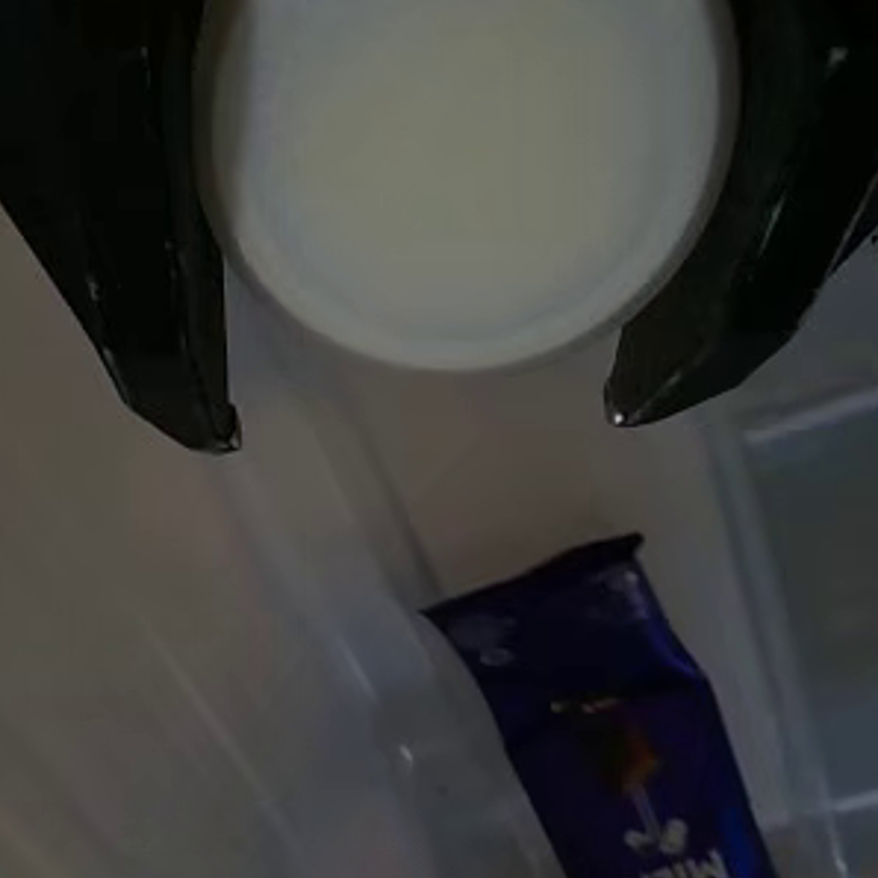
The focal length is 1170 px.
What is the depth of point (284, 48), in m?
0.072
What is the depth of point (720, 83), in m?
0.073
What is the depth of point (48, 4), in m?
0.064
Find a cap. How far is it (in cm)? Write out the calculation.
Location: (469, 110)
Endpoints: (195, 116), (735, 116)
Size in the image = 735 - 195 = 540 px
Physical size ~ 3.4 cm
Depth = focal length * physical size / size in the image = 1170 * 3.4 / 540 = 7.4 cm
